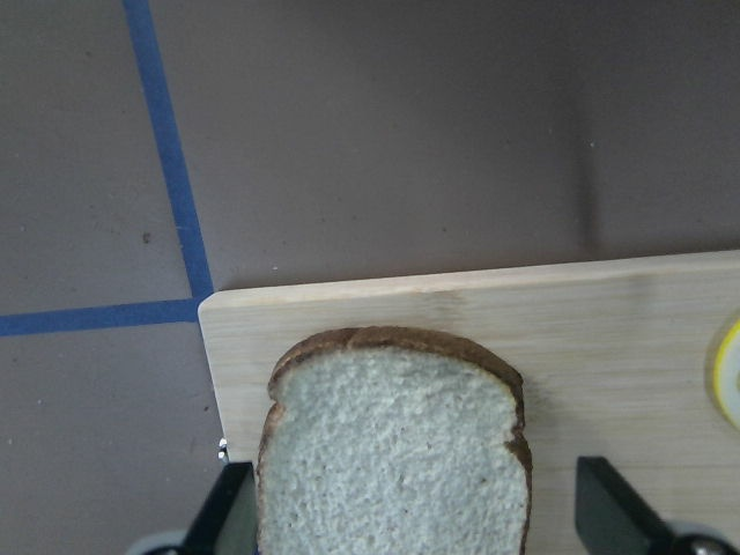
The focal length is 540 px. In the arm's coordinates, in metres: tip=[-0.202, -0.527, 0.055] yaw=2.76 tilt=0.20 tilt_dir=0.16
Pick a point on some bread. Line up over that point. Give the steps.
Bread: pixel (394, 451)
Going straight down, the gripper lands at: (420, 427)
Error right in the picture ≈ -0.009 m
Error up in the picture ≈ -0.010 m
Picture right, in the arm's axes = (cos(yaw), sin(yaw)) = (cos(2.76), sin(2.76)) = (-0.928, 0.372)
Picture up, in the arm's axes = (-sin(yaw), cos(yaw)) = (-0.372, -0.928)
Move = error right * picture right + error up * picture up = -0.009 * (-0.928, 0.372) + (-0.010) * (-0.372, -0.928) = (0.012, 0.006) m
Target = tip + move = (-0.202, -0.527) + (0.012, 0.006) = (-0.190, -0.521) m
Distance to move = sqrt(0.012^2 + 0.006^2) = 0.013 m
Lined up to begin with (within 0.02 m)? 0.013 < 0.02, so yes
